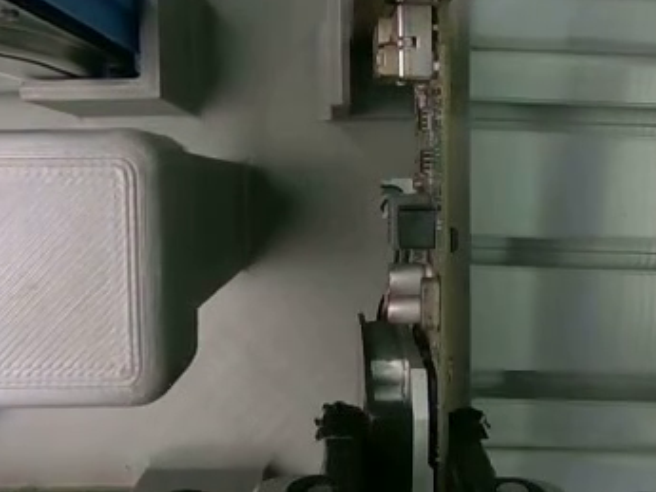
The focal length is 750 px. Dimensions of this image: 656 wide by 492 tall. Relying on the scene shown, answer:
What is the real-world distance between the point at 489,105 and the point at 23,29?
133mm

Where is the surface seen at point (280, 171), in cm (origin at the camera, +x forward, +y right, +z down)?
(21.6, -1.4, -2.1)

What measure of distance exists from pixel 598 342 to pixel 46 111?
175mm

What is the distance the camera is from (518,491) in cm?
11.0

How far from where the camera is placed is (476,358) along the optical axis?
226 millimetres

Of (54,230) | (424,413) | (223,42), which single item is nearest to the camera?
(54,230)

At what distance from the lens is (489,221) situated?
22.1 cm

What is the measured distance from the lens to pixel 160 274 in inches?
3.06

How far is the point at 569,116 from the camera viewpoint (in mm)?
217

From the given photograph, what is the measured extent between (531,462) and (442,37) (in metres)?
0.145

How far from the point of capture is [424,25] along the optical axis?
133mm

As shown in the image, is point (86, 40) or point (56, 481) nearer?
point (86, 40)

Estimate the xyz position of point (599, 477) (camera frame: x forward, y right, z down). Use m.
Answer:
(0.227, 0.083, 0.070)

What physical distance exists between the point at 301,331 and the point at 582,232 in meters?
0.088

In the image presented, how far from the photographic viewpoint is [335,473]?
0.391ft

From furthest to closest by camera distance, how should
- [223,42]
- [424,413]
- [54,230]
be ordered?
[223,42]
[424,413]
[54,230]

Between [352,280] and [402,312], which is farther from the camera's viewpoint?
[352,280]

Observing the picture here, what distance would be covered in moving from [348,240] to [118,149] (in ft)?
0.476

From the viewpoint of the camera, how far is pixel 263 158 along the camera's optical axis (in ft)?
0.707

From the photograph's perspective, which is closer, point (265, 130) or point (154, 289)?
point (154, 289)

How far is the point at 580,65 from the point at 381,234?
0.077m

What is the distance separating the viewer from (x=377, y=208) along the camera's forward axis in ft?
0.711

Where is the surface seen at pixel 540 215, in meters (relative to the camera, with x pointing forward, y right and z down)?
(0.220, 0.063, -0.009)
